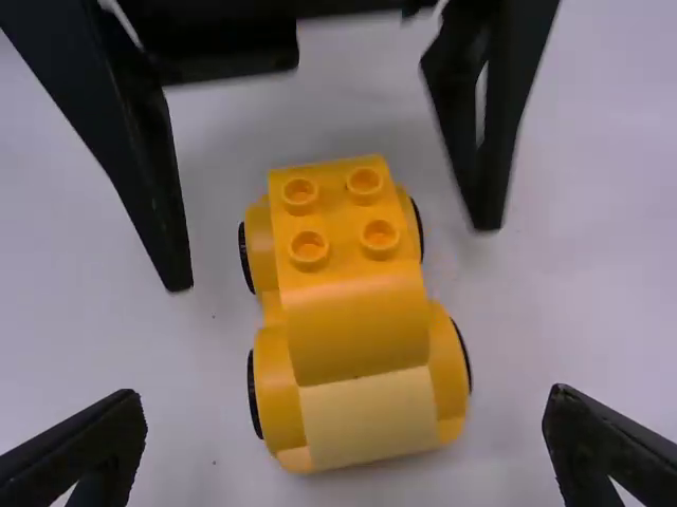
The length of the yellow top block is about 56 millimetres.
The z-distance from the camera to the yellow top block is 91 millimetres.
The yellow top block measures 32 millimetres across.
